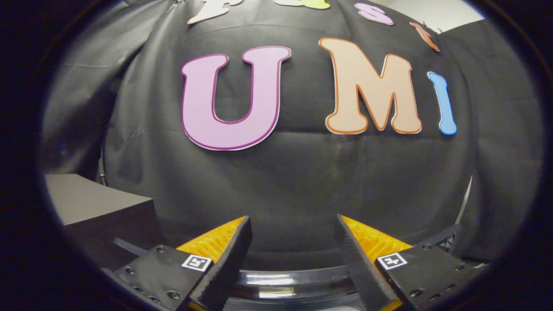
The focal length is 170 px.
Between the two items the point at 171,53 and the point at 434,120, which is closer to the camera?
the point at 434,120

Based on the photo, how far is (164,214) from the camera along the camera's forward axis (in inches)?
13.76

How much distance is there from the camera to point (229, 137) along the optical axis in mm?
337

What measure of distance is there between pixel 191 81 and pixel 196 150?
0.191 metres

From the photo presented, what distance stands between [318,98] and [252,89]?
14.0cm

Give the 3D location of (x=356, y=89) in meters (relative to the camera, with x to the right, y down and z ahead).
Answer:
(0.168, -0.164, 0.313)

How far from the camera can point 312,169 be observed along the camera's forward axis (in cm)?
32.8

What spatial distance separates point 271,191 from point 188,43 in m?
0.525

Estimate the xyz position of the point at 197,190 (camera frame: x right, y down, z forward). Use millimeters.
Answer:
(-175, 89, 344)

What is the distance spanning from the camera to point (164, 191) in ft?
1.146

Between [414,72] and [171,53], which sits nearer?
[414,72]

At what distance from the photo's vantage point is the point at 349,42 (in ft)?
1.024

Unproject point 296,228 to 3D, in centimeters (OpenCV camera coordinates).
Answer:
(3.8, 17.6, 33.2)

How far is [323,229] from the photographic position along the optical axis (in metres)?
0.328

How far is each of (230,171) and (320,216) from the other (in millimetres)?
212

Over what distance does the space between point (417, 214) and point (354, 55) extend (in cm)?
49.9

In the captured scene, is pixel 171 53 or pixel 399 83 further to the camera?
pixel 171 53

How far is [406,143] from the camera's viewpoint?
0.315 metres

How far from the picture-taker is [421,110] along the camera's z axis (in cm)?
31.0

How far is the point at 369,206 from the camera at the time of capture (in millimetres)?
322

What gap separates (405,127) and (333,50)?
0.272m
